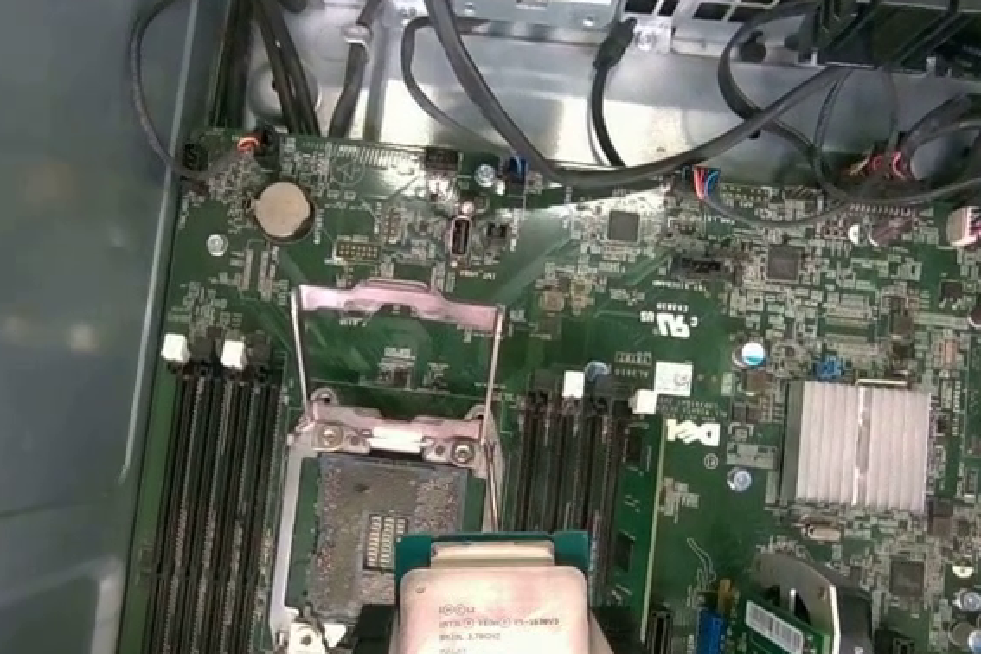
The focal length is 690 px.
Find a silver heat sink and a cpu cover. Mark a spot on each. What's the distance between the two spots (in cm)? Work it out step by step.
Silver heat sink: at (857, 445), depth ≈ 23.0 cm
Cpu cover: at (402, 298), depth ≈ 24.6 cm
Offset across the image ≈ 16.3 cm
Depth offset = 24.6 − 23.0 = 1.6 cm
Straight-line distance = √(offset across the image² + depth offset²) = √(16.3² + 1.6²) = 16.4 cm
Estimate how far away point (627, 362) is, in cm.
24.4
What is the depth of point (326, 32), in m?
0.273
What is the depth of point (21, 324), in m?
0.176
